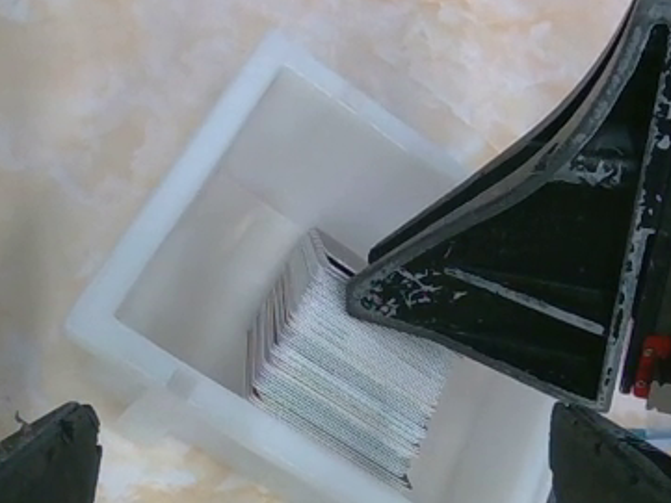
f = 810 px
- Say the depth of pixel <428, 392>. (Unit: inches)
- 9.7 inches
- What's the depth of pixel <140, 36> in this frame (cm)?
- 33.6 centimetres
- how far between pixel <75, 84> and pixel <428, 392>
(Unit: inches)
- 7.2 inches
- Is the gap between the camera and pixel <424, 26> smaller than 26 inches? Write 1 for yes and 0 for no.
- 1
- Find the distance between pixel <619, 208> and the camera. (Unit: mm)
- 186 millimetres
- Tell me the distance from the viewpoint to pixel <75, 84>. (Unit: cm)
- 31.7 centimetres
